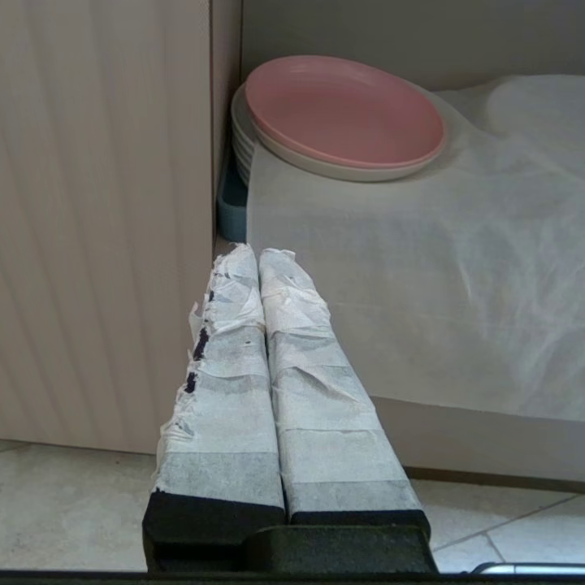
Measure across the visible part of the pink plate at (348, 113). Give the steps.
Actual size ≈ 20.1 cm
Opposite edges: (245, 88), (445, 137)
Apparent size = √((445 − 245)² + (137 − 88)²) = 206 px
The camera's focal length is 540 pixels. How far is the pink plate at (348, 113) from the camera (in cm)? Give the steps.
Distance = focal length × actual size ÷ apparent size = 540 × 20.1 ÷ 206 = 52.7 cm
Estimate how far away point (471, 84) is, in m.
0.723
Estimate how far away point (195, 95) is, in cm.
38.3
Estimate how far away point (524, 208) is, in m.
0.479
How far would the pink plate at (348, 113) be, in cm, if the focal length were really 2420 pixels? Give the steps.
Distance = focal length × actual size ÷ apparent size = 2420 × 20.1 ÷ 206 = 236.1 cm
